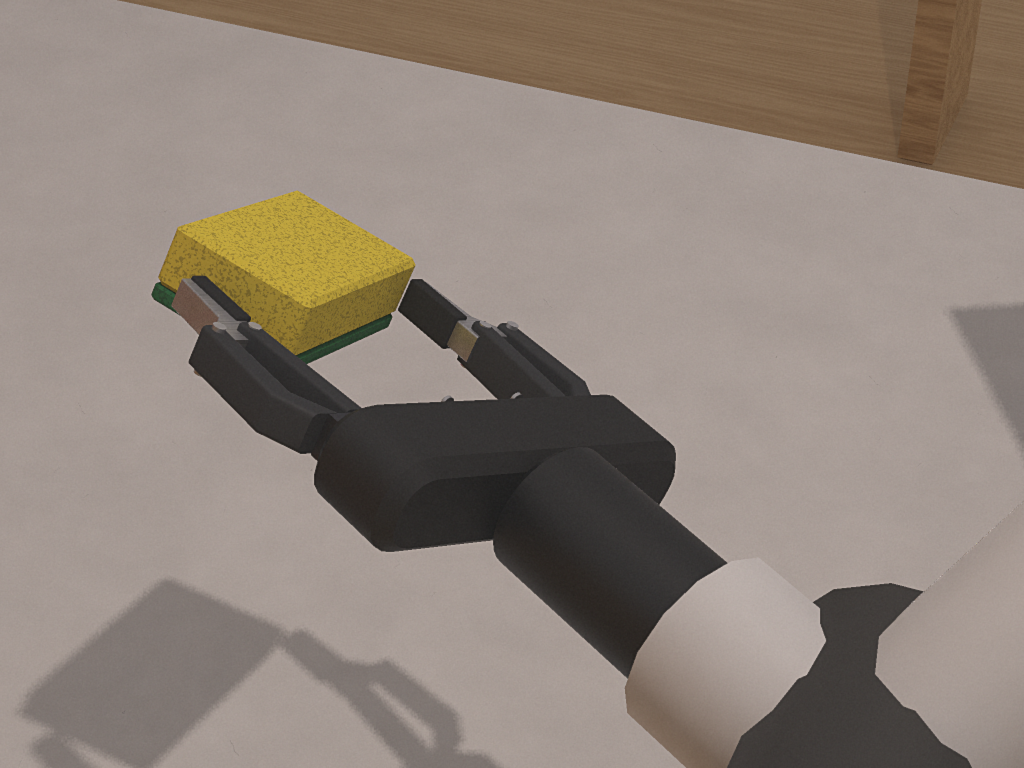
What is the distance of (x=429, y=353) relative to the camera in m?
1.18

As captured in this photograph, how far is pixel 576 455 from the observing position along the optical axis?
70.4 cm

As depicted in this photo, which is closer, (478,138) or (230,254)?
(230,254)

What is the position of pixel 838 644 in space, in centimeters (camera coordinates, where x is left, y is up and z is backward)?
(-9.2, -7.4, -63.9)

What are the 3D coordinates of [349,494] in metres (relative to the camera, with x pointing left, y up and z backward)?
(0.049, -0.033, -0.677)

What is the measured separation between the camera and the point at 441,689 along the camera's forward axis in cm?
98.0

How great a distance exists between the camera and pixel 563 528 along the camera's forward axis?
0.69m

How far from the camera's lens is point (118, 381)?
45.65 inches

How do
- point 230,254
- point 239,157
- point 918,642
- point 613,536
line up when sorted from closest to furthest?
point 918,642, point 613,536, point 230,254, point 239,157

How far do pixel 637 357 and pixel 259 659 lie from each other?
29.3 centimetres

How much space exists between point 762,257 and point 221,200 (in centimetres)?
31.2

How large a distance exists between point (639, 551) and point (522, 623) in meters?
0.35

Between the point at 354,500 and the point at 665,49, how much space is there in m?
2.59

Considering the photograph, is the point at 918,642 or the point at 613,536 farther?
the point at 613,536

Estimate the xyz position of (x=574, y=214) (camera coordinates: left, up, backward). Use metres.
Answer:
(-0.036, 0.097, -1.298)

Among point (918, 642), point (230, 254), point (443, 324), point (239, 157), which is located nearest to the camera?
point (918, 642)

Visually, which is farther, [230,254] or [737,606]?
[230,254]

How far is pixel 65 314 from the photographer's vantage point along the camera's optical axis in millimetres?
1208

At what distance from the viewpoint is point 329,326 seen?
0.77 m

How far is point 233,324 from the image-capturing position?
2.386ft

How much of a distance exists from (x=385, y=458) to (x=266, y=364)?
6.8 cm

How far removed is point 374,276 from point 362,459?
0.13 metres

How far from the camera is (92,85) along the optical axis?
1412 millimetres
